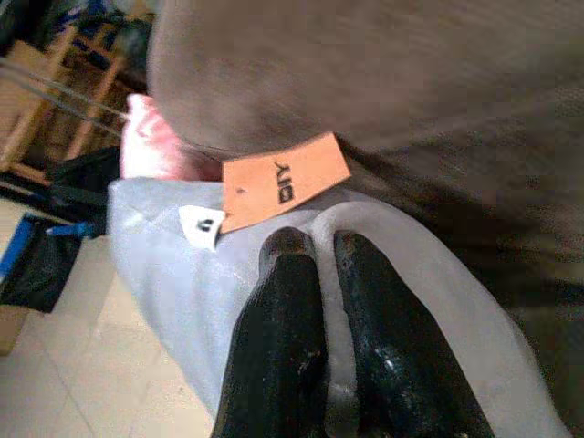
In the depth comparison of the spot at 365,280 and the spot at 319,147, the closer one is the spot at 365,280.
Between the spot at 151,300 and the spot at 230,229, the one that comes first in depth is the spot at 230,229.
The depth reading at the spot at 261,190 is 0.16 m.
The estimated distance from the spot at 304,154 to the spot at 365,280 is 0.10 m.
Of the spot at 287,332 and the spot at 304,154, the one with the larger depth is the spot at 304,154.
